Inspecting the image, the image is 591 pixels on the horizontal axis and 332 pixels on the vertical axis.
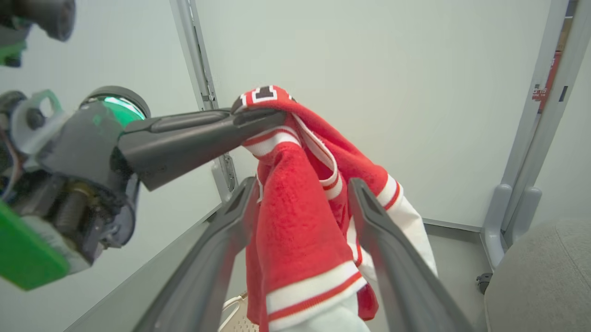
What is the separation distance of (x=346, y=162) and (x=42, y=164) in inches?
6.00

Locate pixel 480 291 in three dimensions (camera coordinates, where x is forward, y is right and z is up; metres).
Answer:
(0.572, 0.486, -0.331)

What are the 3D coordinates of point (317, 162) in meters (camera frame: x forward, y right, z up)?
(0.146, 0.015, 0.002)

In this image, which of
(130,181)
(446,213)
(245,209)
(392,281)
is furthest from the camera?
(446,213)

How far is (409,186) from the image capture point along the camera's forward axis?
71.2 centimetres

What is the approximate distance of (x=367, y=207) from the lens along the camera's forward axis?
3.52 inches

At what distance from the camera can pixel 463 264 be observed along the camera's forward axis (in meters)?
0.649

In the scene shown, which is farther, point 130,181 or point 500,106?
point 500,106

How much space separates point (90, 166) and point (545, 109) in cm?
80.6

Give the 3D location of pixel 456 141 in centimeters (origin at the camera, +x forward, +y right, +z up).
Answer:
(61.0, 44.3, 6.5)

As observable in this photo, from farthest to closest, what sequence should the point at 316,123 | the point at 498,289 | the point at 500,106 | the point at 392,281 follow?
1. the point at 500,106
2. the point at 498,289
3. the point at 316,123
4. the point at 392,281

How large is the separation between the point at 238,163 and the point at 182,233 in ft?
1.142

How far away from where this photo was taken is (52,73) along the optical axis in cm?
44.1

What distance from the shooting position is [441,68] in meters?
0.559

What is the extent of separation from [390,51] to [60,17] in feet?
2.165

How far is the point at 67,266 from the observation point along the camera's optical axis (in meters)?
0.092

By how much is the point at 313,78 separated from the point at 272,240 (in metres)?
0.670

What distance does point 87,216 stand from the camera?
104mm

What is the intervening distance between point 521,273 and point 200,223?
88.0cm

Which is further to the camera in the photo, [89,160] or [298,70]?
[298,70]

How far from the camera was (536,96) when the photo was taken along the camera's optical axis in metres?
0.501

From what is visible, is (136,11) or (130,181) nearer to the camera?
(130,181)

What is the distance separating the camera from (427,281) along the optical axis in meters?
0.061
